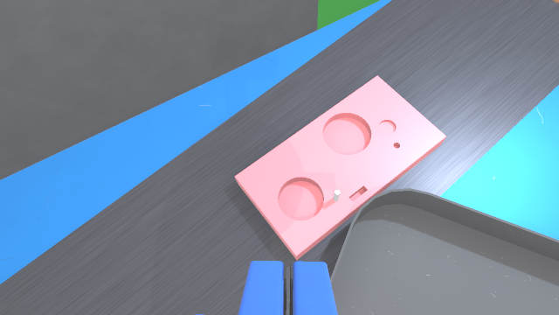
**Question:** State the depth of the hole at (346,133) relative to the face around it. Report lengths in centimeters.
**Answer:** around 1.0 centimeters

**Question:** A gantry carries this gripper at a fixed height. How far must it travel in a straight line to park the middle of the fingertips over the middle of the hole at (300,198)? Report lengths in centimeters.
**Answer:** around 9.8 centimeters

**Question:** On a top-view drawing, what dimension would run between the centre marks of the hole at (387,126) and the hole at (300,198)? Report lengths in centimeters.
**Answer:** around 11.4 centimeters

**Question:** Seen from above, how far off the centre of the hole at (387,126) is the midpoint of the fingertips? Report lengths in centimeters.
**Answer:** around 19.4 centimeters

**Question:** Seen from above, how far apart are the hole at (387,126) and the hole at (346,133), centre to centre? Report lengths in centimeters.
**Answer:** around 4.1 centimeters

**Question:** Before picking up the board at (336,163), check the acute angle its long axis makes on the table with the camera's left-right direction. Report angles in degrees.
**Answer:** around 37°

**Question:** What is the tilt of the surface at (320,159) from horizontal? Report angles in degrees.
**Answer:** around 0°

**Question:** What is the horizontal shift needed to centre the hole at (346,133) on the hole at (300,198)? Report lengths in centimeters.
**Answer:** around 8.2 centimeters

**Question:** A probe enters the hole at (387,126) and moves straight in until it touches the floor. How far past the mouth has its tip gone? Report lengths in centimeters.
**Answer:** around 0.3 centimeters

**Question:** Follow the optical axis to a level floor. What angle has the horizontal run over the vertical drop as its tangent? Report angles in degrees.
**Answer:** around 26°

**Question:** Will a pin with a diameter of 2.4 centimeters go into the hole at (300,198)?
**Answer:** yes

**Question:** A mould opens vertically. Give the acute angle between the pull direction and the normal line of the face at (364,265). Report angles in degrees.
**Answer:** around 0°

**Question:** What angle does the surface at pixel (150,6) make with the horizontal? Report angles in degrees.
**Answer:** around 90°

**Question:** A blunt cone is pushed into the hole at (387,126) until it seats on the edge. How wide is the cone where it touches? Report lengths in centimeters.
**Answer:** around 1.6 centimeters

